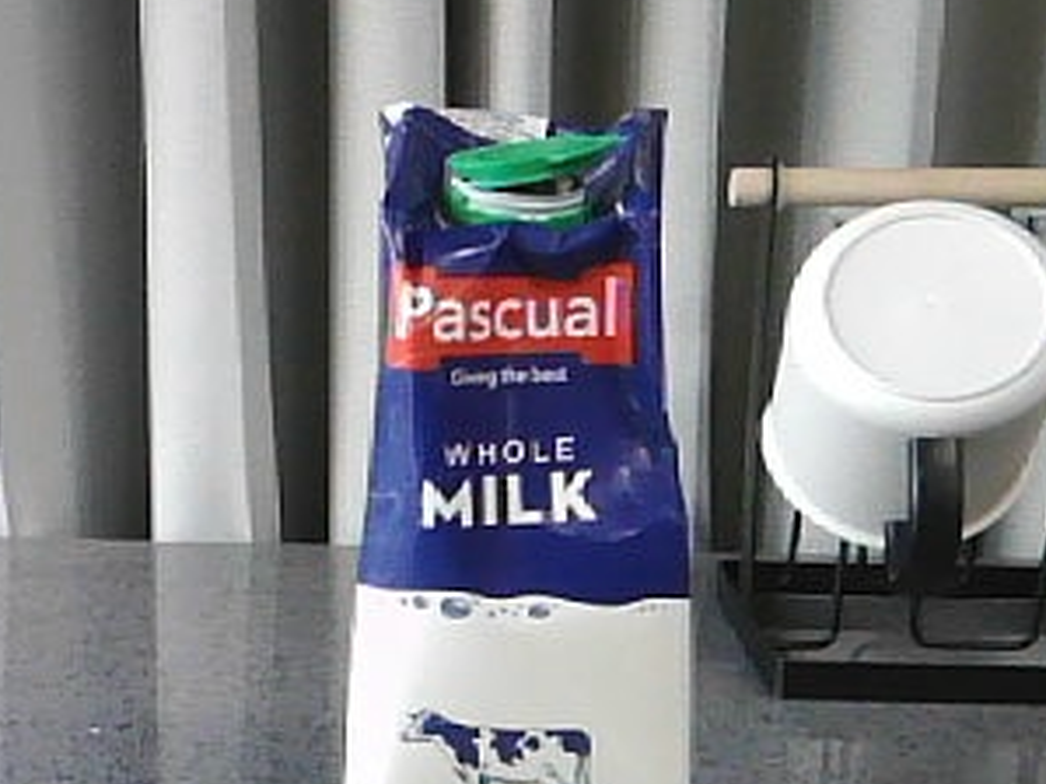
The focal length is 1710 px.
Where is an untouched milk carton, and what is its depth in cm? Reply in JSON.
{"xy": [519, 712], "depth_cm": 34.7}
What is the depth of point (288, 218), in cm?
79.4
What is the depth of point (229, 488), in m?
0.809
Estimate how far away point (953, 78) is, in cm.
73.4
